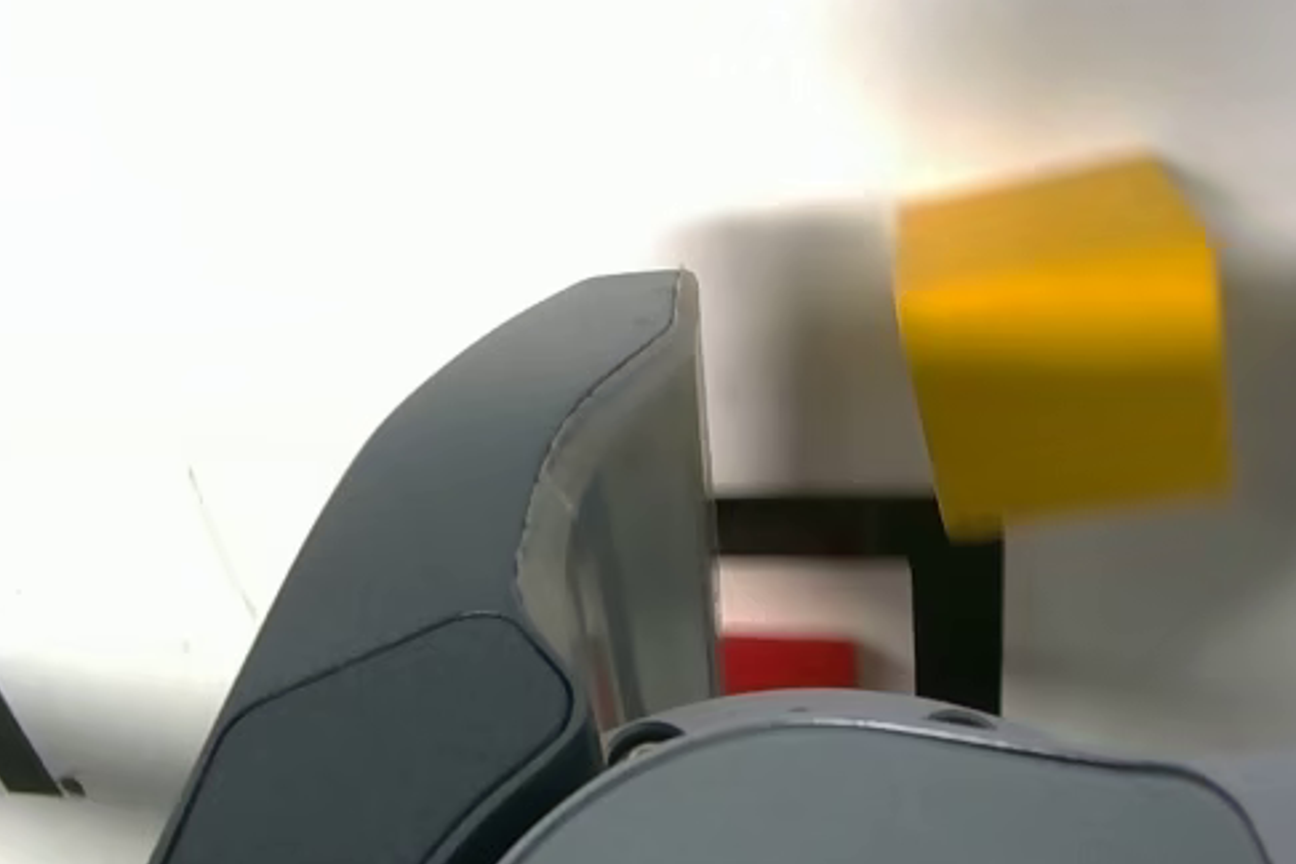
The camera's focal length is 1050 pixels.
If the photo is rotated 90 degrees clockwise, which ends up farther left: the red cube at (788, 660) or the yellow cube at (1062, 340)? the red cube
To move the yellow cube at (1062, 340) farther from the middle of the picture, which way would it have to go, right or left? right
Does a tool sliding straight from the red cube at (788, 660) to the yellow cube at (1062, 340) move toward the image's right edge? yes
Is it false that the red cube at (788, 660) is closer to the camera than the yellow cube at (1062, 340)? yes
